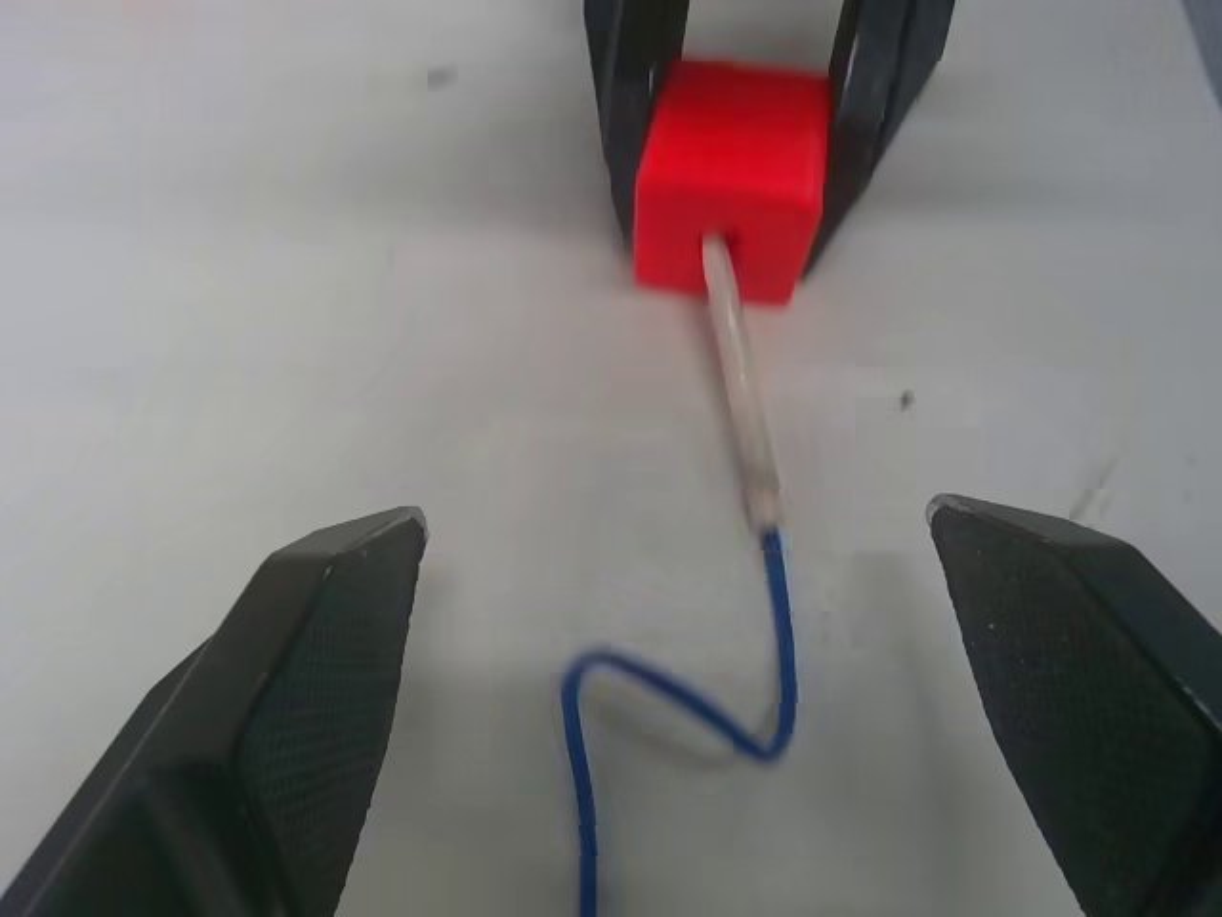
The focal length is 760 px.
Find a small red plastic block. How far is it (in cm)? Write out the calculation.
Pixel: (736, 148)
Endpoints: (640, 168), (821, 192)
Span in pixels = √((821 - 640)² + (192 - 168)²) = 183 px
True span ≈ 2.9 cm
Depth = focal length · true span / span in pixels = 760 · 2.9 / 183 = 12.0 cm
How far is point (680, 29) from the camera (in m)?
0.131
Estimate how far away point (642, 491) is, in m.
0.126
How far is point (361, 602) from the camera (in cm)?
7.9
